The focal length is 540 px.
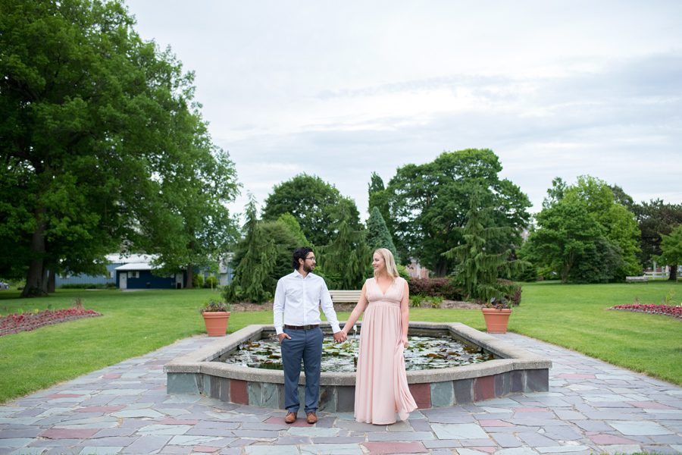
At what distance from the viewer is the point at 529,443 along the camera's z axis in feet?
16.4

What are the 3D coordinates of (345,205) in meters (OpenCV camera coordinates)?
(0.17, -0.91, 22.83)

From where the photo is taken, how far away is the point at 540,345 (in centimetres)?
1160

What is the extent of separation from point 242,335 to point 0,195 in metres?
20.1

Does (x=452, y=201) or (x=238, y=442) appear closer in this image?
(x=238, y=442)

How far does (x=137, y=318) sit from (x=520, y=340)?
11979mm

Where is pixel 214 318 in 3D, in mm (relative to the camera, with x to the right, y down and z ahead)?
(-3059, 2196, 13188)

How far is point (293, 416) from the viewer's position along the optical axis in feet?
19.0

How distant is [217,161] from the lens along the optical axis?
47094 millimetres

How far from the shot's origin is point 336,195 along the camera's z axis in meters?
56.7

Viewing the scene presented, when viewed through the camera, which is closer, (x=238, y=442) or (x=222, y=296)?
(x=238, y=442)

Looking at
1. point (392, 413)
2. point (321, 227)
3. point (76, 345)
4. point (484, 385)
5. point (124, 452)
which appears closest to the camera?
point (124, 452)

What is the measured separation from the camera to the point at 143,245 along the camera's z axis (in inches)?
1187

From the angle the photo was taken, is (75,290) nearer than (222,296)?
No

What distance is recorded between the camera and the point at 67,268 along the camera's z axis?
38812 mm

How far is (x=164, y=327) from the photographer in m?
15.2

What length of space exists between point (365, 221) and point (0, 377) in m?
28.2

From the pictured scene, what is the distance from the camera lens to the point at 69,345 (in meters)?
11.7

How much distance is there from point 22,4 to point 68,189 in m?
8.80

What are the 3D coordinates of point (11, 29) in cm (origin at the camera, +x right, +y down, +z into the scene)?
(-1479, -890, 2444)

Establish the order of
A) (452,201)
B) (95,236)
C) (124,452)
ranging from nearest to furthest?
1. (124,452)
2. (95,236)
3. (452,201)

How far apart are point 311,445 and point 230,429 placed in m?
0.99

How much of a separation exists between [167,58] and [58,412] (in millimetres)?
27882
